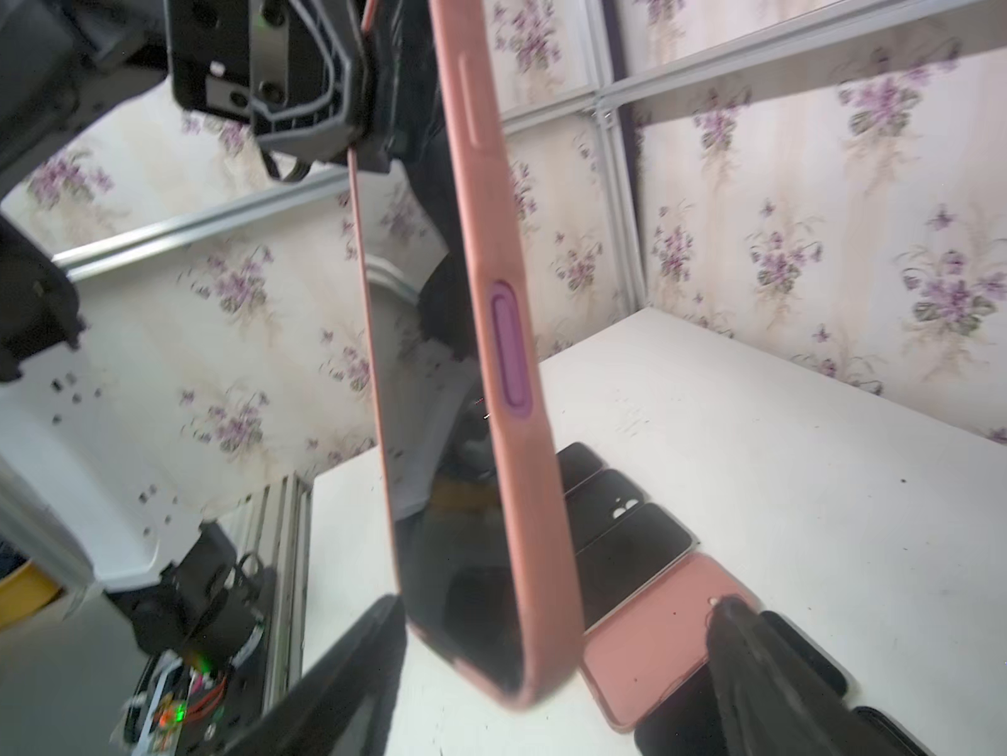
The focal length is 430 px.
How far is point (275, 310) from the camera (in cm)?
66.1
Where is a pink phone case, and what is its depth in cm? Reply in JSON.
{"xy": [647, 649], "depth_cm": 35.6}
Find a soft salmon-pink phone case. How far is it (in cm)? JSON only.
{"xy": [530, 479], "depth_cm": 6.7}
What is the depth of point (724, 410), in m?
0.578
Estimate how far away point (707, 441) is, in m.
0.540
